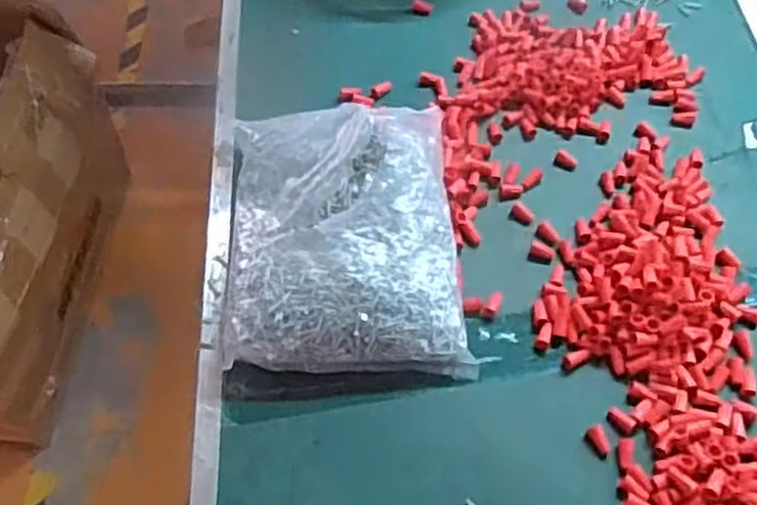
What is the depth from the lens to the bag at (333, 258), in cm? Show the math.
Opposite edges: (349, 103), (349, 373)
Real size across the view ≈ 23.6 cm
Size in pixels = 373 - 103 = 270 px
Focal length ≈ 770 px
Depth = focal length * real size / size in pixels = 770 * 23.6 / 270 = 67.3 cm
